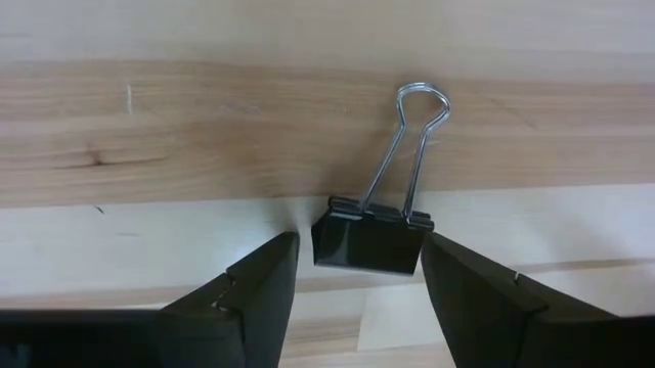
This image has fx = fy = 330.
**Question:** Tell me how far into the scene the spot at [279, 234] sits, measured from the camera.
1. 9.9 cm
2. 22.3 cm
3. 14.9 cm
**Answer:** 1

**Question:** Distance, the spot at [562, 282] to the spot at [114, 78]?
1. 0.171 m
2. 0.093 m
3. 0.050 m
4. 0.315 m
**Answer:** 1

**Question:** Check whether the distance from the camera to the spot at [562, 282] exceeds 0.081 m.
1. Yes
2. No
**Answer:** 1

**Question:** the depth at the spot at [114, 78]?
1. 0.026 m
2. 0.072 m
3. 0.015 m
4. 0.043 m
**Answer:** 2

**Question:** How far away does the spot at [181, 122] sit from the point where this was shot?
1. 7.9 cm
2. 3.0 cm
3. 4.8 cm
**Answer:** 1

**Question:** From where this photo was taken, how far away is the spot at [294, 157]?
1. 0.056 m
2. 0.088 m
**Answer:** 2

